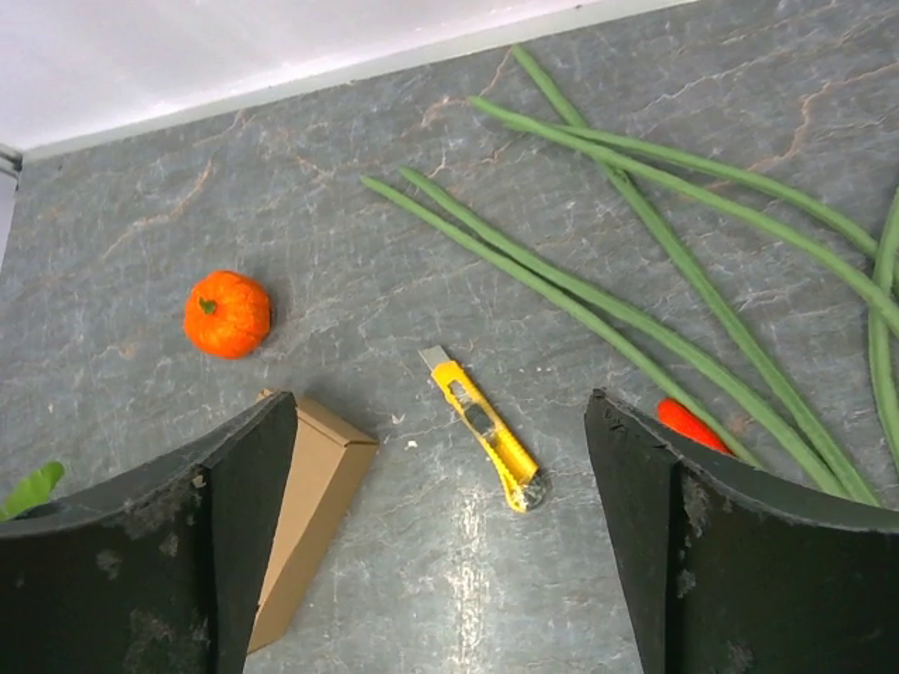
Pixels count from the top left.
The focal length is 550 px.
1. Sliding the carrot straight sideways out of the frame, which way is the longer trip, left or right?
left
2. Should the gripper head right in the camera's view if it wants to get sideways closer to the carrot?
yes
